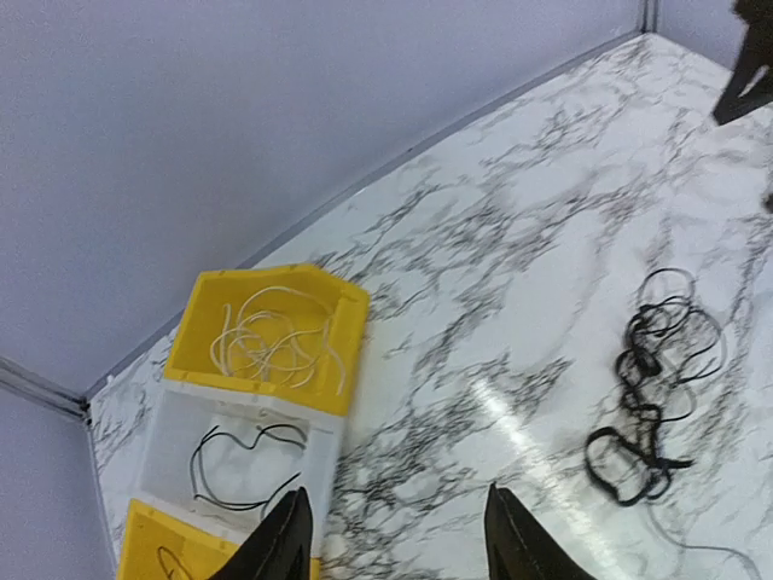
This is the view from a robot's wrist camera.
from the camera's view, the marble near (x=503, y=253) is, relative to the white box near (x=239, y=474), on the right.
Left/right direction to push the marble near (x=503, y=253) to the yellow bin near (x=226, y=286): left.
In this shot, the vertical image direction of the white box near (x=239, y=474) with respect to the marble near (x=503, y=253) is down.
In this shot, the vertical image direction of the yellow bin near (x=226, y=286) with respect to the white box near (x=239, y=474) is up.
